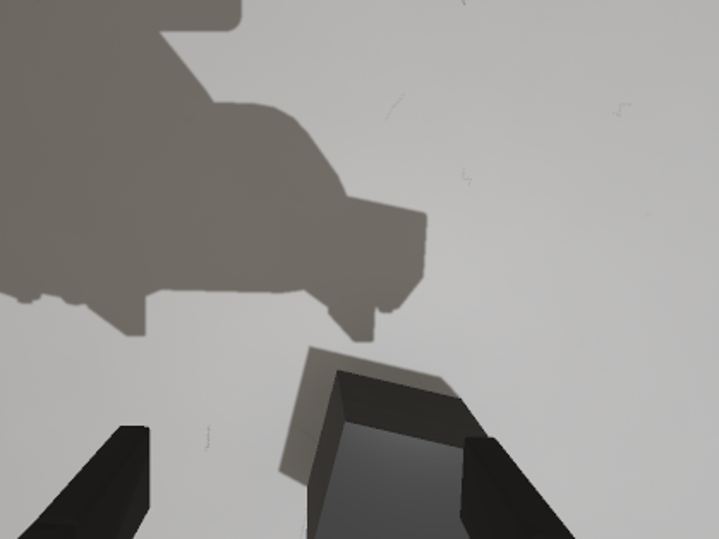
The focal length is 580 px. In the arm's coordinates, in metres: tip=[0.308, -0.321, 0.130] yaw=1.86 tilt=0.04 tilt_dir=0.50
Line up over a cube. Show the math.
Cube: at (392, 488)
Where the gripper would land: (306, 357)
Error right in the image: about 0.026 m
Error up in the image: about -0.024 m
Image right, in the arm's axes = (cos(yaw), sin(yaw)) = (cos(1.86), sin(1.86)) = (-0.285, 0.958)
Image up, in the arm's axes = (-sin(yaw), cos(yaw)) = (-0.958, -0.285)
Move = error right * image right + error up * image up = 0.026 * (-0.285, 0.958) + (-0.024) * (-0.958, -0.285) = (0.016, 0.032) m
Target = tip + move = (0.308, -0.321) + (0.016, 0.032) = (0.324, -0.289) m
Length of the move = sqrt(0.016^2 + 0.032^2) = 0.036 m
Lined up before moving (within 0.02 m)? 0.036 >= 0.02, so no
